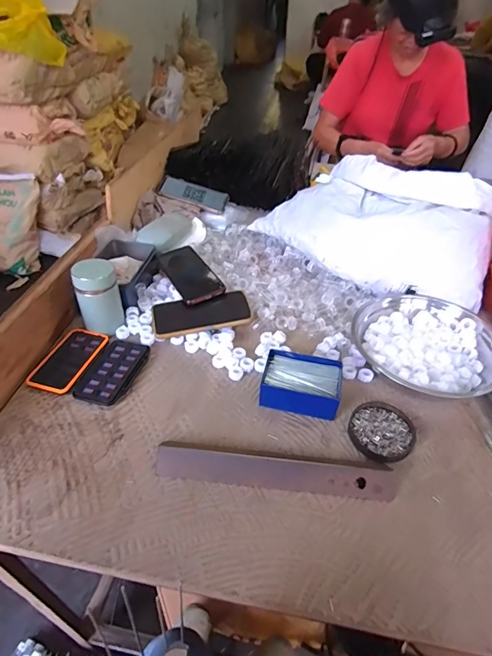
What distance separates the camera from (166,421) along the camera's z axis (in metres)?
0.55

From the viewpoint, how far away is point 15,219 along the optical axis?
1902 mm

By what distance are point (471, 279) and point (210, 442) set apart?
1.660ft

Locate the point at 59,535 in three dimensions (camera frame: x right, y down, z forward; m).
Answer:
(-0.203, 0.226, 0.439)

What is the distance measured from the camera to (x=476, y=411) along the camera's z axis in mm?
592

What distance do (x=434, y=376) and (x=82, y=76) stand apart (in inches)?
93.15

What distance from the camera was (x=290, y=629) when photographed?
1.01 meters

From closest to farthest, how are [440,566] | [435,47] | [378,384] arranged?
[440,566]
[378,384]
[435,47]

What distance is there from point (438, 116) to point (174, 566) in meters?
1.60

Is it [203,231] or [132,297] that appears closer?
[132,297]

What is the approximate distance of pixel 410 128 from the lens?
4.770ft

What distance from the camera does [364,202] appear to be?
2.644 ft

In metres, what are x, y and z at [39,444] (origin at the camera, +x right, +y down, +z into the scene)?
(-0.267, 0.151, 0.522)

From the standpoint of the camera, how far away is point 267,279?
789 mm

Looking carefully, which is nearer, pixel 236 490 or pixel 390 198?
pixel 236 490

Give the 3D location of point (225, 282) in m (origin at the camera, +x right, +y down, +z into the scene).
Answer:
(-0.038, -0.085, 0.750)

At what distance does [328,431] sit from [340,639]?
30.29 inches

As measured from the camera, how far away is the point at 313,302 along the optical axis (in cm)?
73.7

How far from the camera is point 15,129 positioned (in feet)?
6.16

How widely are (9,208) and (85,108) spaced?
701mm

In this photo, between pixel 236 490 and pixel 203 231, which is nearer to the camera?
pixel 236 490

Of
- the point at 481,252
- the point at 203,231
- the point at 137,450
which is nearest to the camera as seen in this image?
the point at 137,450

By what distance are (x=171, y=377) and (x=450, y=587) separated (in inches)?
16.79
